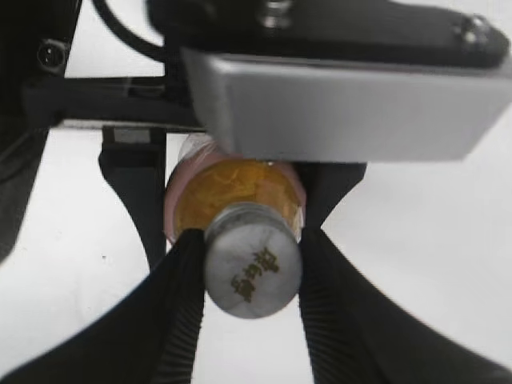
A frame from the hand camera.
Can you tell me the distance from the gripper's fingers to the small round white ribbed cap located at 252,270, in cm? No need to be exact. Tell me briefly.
It measures 1 cm.
